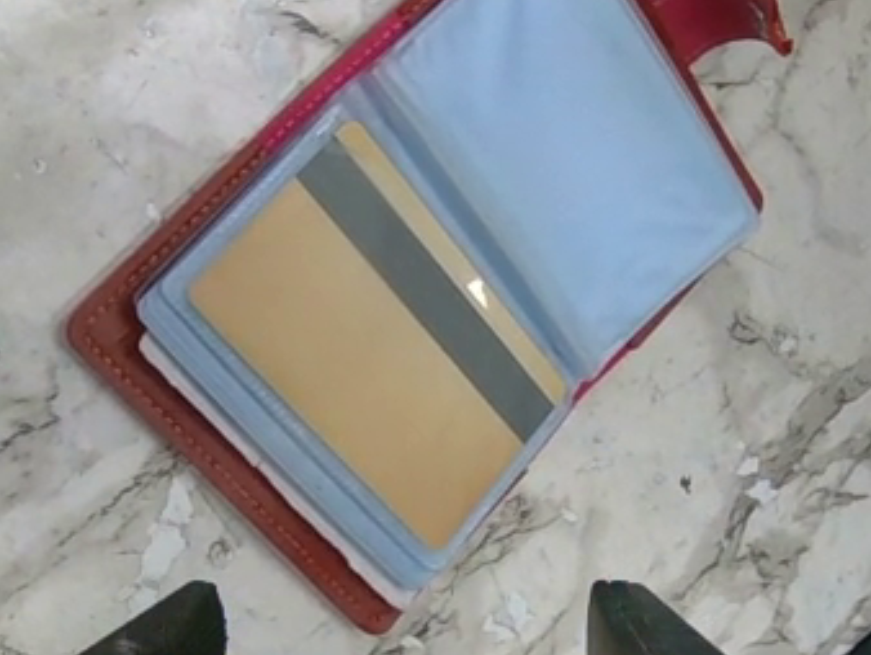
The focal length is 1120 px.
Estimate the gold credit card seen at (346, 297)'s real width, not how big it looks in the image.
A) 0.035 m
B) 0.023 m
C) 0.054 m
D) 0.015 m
C
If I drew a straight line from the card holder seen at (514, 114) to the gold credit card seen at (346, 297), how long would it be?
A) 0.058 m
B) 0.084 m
A
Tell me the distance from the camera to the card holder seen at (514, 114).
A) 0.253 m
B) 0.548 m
A
